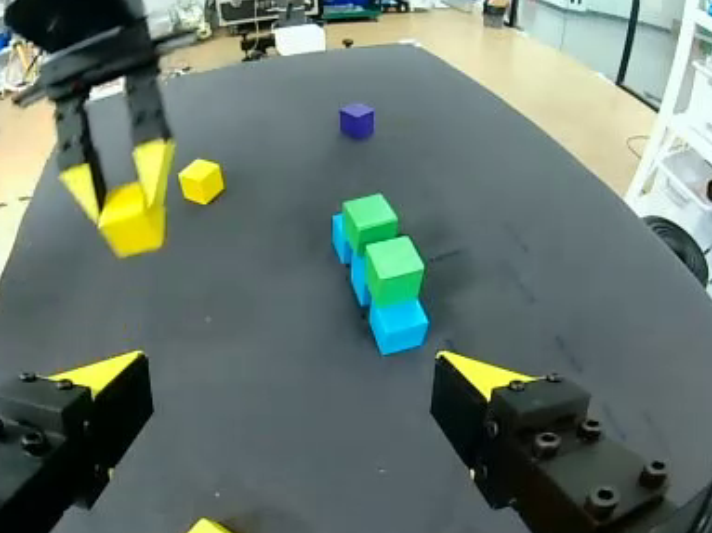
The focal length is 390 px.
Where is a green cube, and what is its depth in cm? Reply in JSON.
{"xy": [395, 262], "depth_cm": 23.3}
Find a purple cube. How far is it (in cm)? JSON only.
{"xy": [357, 117], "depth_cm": 43.7}
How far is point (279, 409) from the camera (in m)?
0.225
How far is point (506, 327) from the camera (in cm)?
25.4
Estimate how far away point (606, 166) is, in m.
1.617
